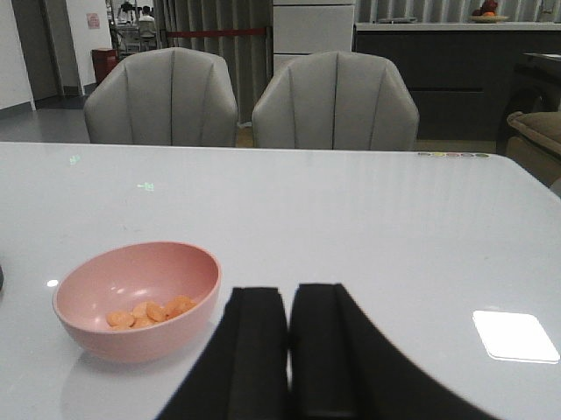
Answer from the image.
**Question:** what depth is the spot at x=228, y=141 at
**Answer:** roughly 131 centimeters

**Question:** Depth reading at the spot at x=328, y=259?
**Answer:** roughly 51 centimeters

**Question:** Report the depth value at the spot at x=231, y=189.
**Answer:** roughly 72 centimeters

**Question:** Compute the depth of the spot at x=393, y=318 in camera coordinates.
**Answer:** roughly 41 centimeters

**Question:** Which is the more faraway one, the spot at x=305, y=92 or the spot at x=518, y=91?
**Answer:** the spot at x=518, y=91

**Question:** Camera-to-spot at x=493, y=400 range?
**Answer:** roughly 32 centimeters

